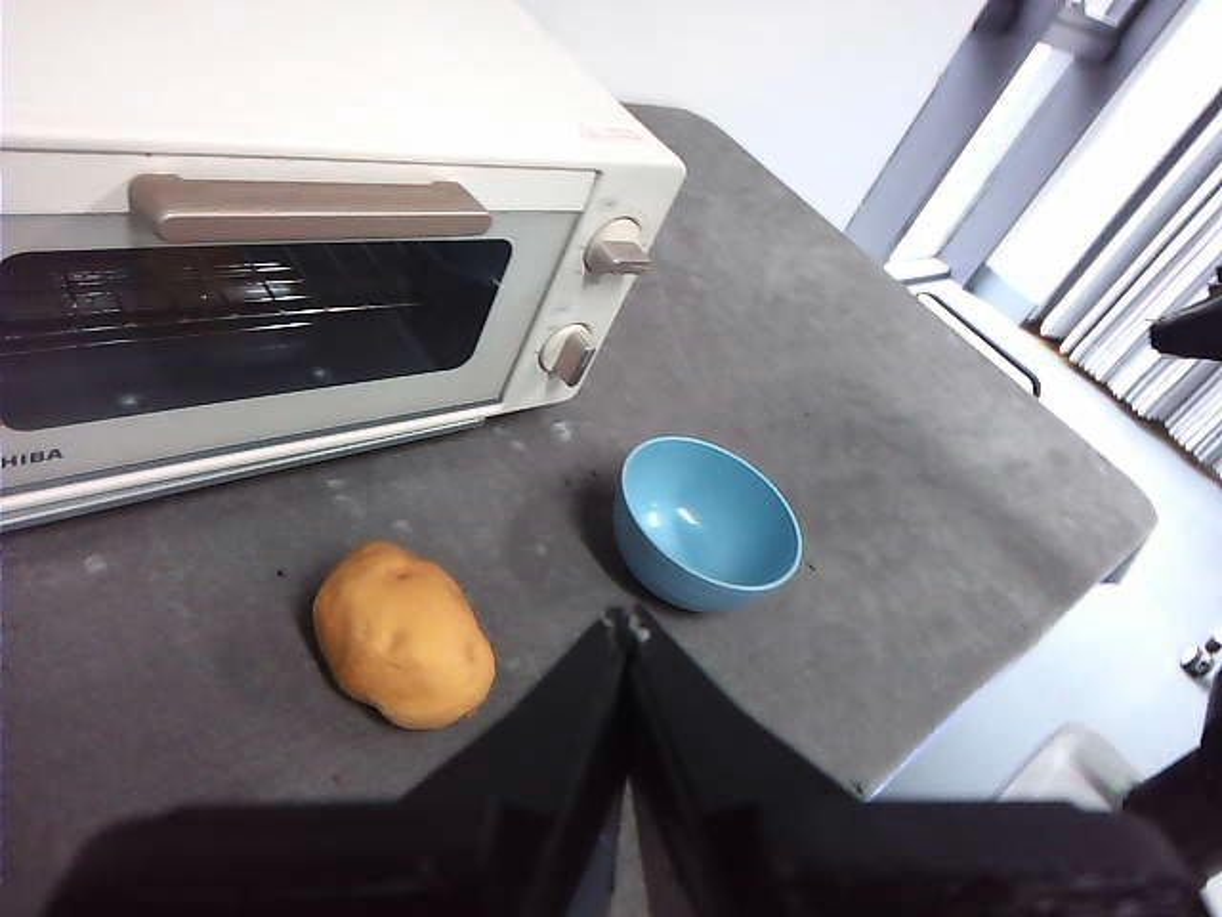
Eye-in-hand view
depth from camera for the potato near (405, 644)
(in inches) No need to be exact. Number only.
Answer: 15
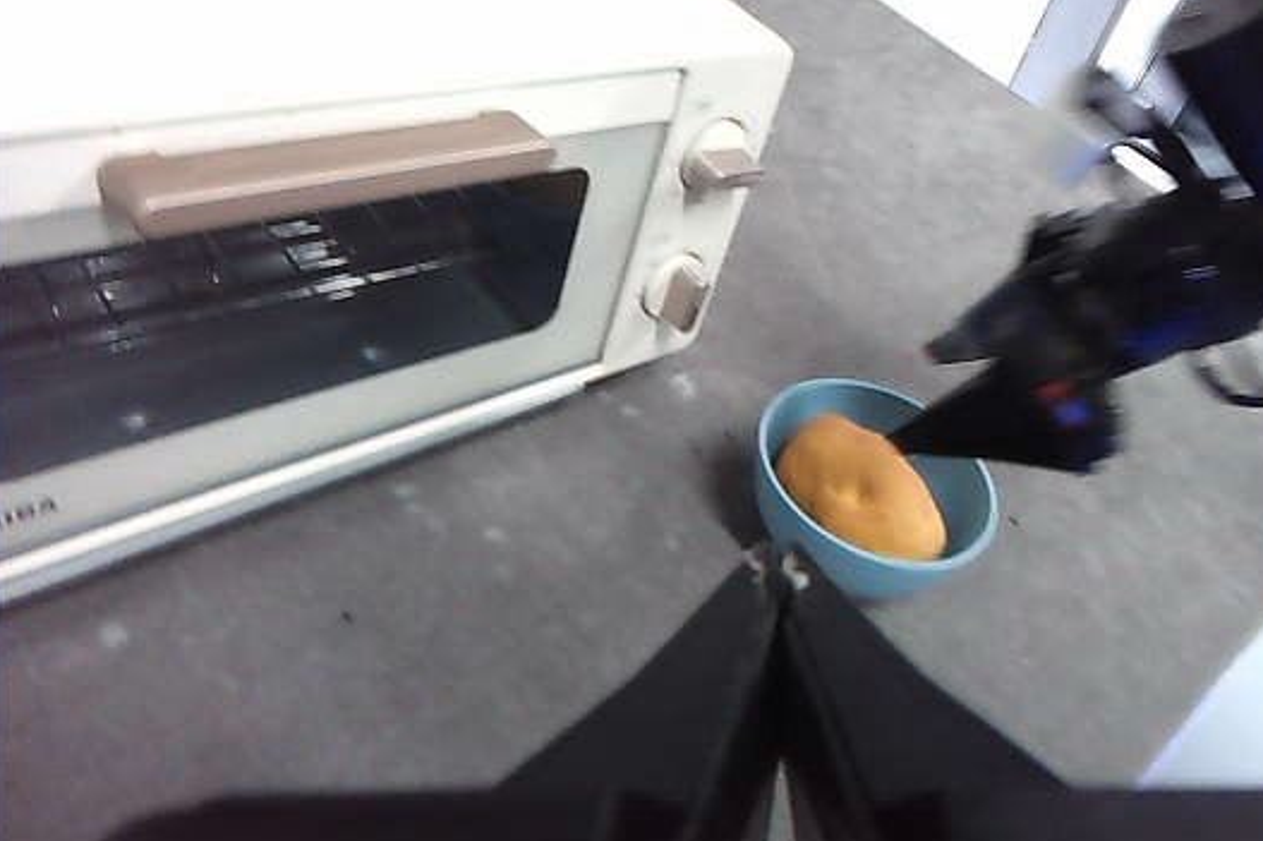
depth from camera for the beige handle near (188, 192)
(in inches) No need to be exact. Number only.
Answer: 12
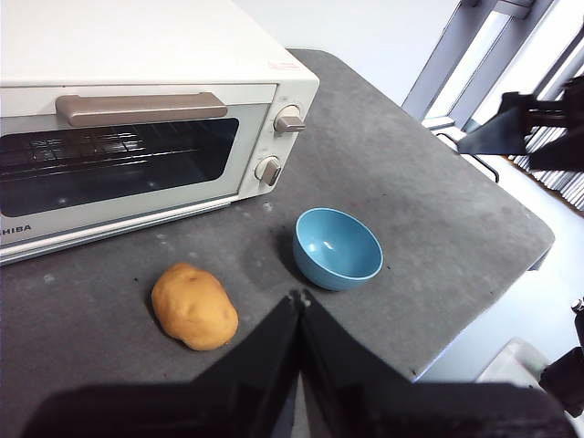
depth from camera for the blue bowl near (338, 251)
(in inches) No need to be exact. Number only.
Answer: 22
